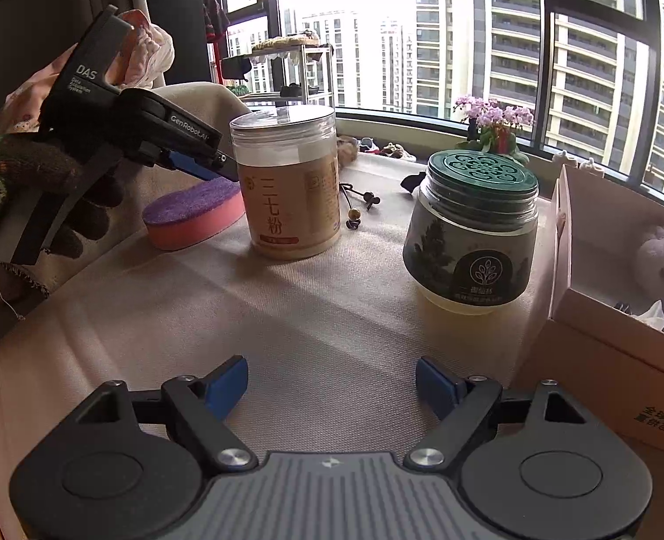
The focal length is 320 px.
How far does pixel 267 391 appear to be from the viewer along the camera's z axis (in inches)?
6.21

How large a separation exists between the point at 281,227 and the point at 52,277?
24.1cm

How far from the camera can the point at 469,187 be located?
152mm

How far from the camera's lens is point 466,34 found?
4.892ft

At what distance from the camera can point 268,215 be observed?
227 millimetres

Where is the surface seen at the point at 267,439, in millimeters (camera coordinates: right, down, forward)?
(-30, 78, 135)

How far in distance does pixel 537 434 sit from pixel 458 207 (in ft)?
0.415

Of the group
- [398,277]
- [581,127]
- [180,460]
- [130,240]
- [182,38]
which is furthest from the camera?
[581,127]

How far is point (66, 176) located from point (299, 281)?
0.180m

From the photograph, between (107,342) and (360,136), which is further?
(360,136)

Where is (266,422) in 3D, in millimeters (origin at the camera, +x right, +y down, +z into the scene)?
(-31, 73, 143)

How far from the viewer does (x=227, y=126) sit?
0.350 m

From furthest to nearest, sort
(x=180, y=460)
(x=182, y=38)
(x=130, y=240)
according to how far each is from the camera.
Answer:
1. (x=182, y=38)
2. (x=130, y=240)
3. (x=180, y=460)

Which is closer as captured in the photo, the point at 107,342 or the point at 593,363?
the point at 593,363

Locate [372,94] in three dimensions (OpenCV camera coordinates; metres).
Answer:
(0.291, -1.268, 2.117)

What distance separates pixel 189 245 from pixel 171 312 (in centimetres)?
8.5

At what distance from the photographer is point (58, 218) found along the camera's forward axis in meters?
0.162

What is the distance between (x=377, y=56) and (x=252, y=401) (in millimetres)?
2366

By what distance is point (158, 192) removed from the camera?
1.038 feet

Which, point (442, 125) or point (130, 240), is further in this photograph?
point (442, 125)

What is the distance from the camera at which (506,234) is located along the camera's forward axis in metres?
0.154

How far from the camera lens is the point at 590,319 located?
0.330 ft

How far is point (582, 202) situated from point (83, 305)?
446 mm
